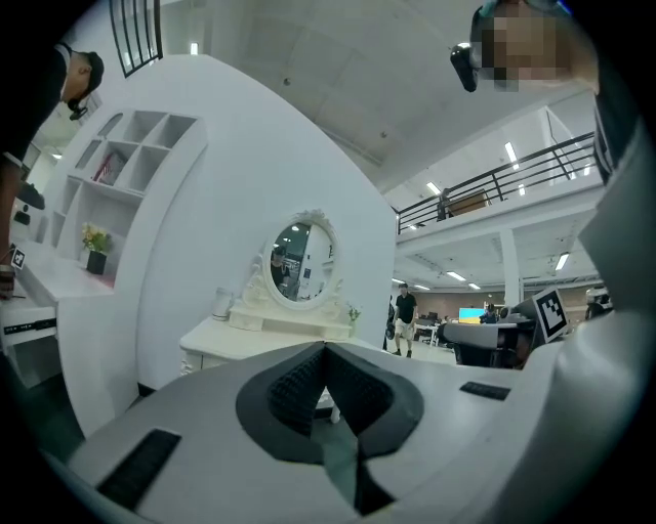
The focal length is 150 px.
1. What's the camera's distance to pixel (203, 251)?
About 0.795 m
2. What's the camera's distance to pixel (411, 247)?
About 3.801 m
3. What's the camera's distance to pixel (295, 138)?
About 1.195 m
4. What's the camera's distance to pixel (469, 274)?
About 5.140 m
